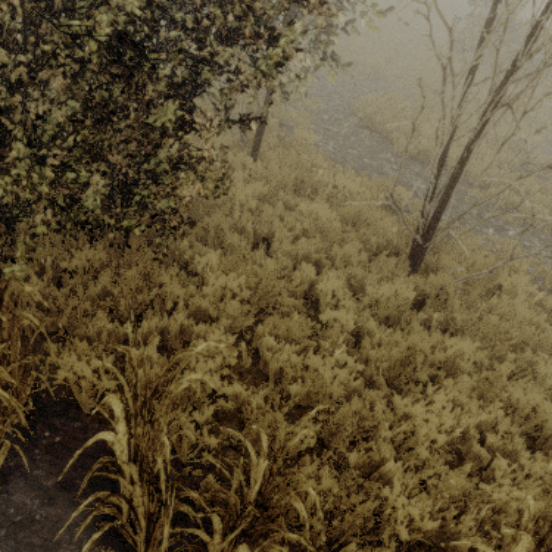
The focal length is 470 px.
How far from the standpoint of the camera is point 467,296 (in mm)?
6876

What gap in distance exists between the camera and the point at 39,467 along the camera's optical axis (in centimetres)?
358

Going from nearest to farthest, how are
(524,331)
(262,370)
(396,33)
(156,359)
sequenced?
(156,359) → (262,370) → (524,331) → (396,33)

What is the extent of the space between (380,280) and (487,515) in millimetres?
3520

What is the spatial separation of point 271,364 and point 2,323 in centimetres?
251

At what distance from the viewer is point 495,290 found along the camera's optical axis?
25.1 ft

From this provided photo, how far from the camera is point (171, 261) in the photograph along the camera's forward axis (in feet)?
20.6

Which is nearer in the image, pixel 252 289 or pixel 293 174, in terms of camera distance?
pixel 252 289

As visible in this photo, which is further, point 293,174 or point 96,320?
point 293,174

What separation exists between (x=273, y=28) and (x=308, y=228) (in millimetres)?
2972

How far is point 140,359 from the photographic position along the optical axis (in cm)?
447

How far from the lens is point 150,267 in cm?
499

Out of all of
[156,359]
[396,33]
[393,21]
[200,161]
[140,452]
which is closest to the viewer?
[140,452]

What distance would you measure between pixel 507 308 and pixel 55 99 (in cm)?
616

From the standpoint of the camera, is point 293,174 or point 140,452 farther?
point 293,174

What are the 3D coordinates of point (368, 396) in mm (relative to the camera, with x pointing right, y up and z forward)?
(909, -1220, 4772)

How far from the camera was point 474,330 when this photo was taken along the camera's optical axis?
6.07m

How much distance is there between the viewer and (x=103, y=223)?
5.24 metres

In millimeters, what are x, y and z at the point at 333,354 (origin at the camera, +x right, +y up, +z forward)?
(608, -866, 5207)

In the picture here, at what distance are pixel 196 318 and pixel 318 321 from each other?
1.61 metres

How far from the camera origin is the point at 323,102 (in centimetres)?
1495

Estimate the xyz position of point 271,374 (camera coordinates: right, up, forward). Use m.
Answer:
(-0.06, -1.02, 4.78)

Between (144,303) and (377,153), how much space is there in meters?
8.88
